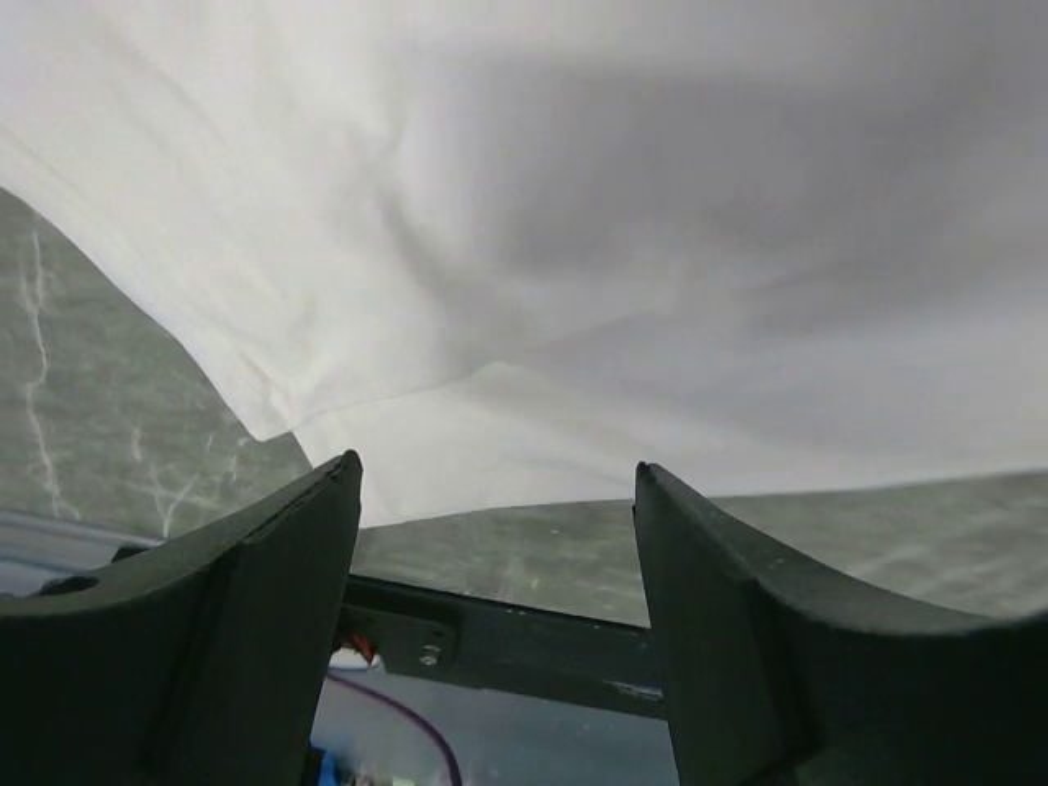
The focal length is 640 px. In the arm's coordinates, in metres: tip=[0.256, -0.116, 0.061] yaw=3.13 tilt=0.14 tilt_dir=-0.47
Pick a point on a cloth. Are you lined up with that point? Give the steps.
Cloth: at (514, 249)
Where the gripper would land: (529, 313)
Offset right in the picture ~ -0.004 m
Offset up in the picture ~ 0.023 m
Picture right, in the arm's axes = (cos(yaw), sin(yaw)) = (cos(3.13), sin(3.13)) = (-1.000, 0.012)
Picture up, in the arm's axes = (-sin(yaw), cos(yaw)) = (-0.012, -1.000)
Move = offset right * picture right + offset up * picture up = -0.004 * (-1.000, 0.012) + 0.023 * (-0.012, -1.000) = (0.004, -0.023) m
Goal = tip + move = (0.256, -0.116) + (0.004, -0.023) = (0.260, -0.139) m
Distance to move = sqrt(0.004**2 + (-0.023)**2) = 0.023 m
Lined up (within 0.02 m)? 0.023 >= 0.02, so no
